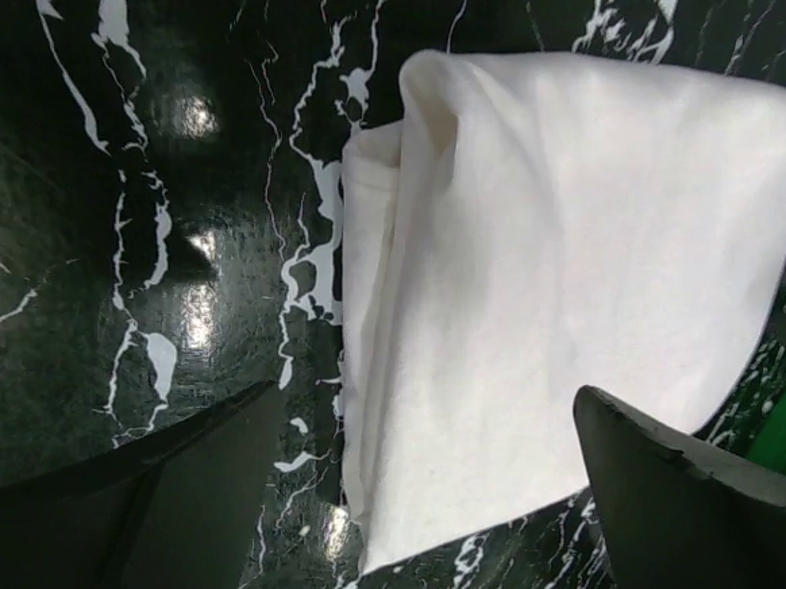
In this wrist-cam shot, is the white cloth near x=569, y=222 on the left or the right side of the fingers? right
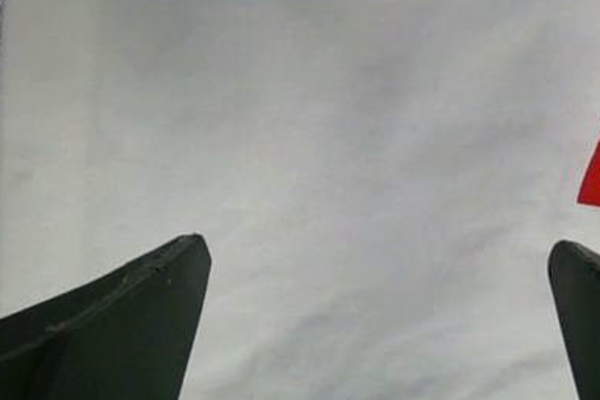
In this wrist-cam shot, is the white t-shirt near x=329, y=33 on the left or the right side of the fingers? left
